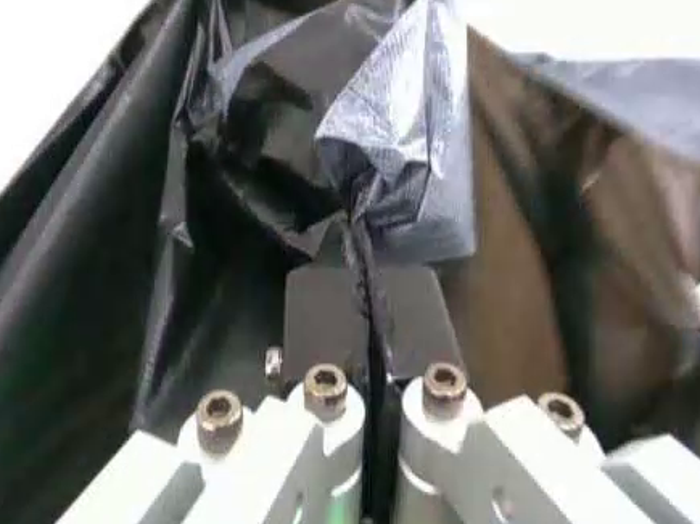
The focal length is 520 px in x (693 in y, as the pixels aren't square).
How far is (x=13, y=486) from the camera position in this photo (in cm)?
17.5

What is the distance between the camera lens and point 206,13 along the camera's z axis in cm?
20.4

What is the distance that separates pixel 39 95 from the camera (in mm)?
182

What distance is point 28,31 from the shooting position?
175 mm

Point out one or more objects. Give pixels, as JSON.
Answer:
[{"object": "bag", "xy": [333, 119]}]

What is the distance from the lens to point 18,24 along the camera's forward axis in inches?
6.79

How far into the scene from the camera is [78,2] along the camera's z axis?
18.4cm

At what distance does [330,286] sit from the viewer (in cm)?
11.7
